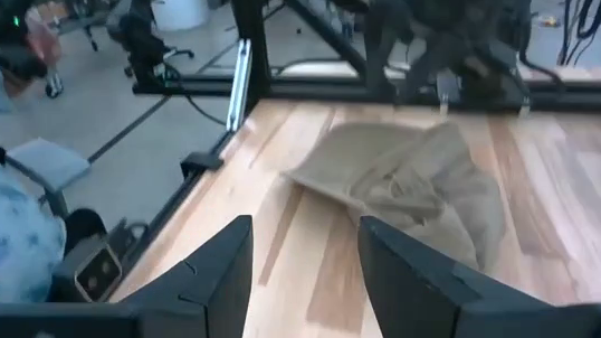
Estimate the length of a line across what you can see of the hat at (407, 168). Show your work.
Physical span: about 21.9 cm
Endpoints: (331, 131), (504, 215)
Apparent span = sqrt((504 - 331)^2 + (215 - 131)^2) = 192 px
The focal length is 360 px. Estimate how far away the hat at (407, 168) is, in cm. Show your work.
Distance from the camera = focal length * physical span / apparent span = 360 * 21.9 / 192 = 41.1 cm
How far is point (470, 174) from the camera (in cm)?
39.2
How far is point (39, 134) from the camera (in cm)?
257.8
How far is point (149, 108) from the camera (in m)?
2.741
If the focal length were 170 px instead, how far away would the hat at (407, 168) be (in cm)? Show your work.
Distance from the camera = focal length * physical span / apparent span = 170 * 21.9 / 192 = 19.4 cm
